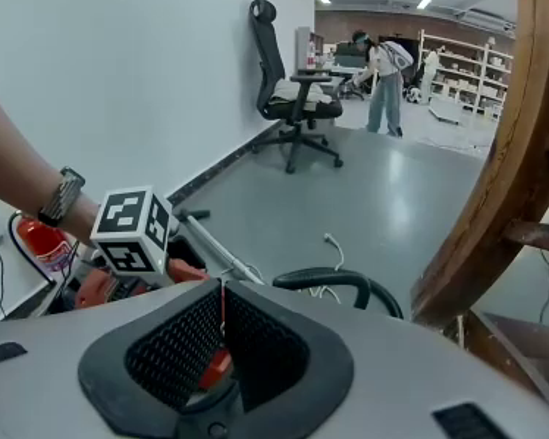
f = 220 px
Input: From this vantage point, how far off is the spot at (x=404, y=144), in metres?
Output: The spot at (x=404, y=144) sits about 2.121 m away.
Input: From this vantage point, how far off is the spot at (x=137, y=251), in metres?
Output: The spot at (x=137, y=251) sits about 0.205 m away.
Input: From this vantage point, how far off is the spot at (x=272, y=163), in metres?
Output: The spot at (x=272, y=163) sits about 1.575 m away.
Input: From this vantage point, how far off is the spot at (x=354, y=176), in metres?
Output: The spot at (x=354, y=176) sits about 1.542 m away.
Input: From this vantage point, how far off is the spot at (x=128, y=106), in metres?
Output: The spot at (x=128, y=106) sits about 0.655 m away.
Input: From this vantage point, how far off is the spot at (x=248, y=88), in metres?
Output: The spot at (x=248, y=88) sits about 1.402 m away.
